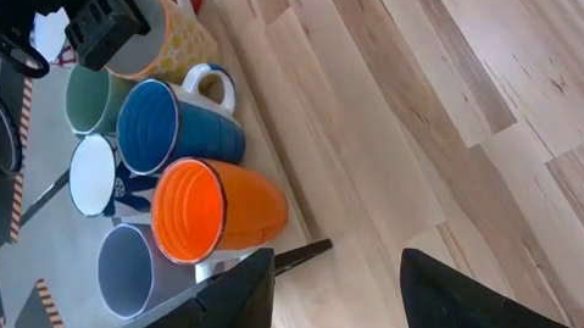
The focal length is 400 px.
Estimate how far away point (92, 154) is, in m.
0.380
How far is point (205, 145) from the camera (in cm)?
35.6
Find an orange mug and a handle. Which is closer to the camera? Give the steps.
Orange mug: pixel (220, 205), depth: about 29.8 cm
Handle: pixel (200, 71), depth: about 34.7 cm
Depths: 29.8 < 34.7
Closer to the camera: orange mug
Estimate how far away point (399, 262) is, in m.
0.371
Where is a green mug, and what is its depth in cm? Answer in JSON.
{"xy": [98, 90], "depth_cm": 42.9}
